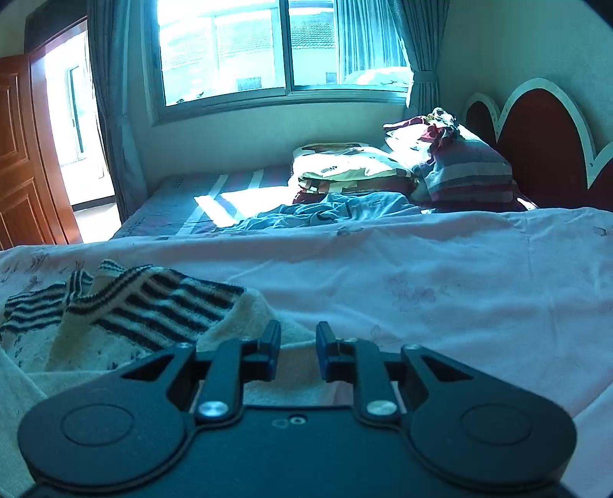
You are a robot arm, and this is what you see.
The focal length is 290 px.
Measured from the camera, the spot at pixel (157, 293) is 9.3 inches away.
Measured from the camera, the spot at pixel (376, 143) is 65.2 inches away.
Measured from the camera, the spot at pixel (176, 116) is 60.4 inches away.
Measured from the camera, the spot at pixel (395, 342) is 7.4 inches away.
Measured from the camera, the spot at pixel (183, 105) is 59.8 inches away.
